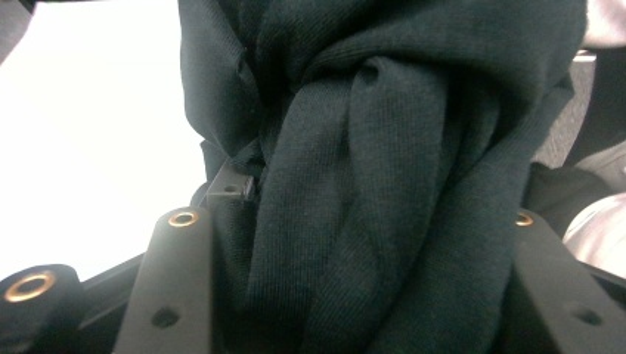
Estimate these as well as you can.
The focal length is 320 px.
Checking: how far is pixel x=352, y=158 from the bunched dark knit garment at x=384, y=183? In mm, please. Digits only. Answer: 9
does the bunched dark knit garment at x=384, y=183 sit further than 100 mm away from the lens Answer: Nope.
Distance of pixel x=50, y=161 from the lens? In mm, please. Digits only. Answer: 319
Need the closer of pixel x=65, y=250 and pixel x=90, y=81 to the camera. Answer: pixel x=65, y=250
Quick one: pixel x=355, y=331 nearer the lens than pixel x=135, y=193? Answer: Yep.
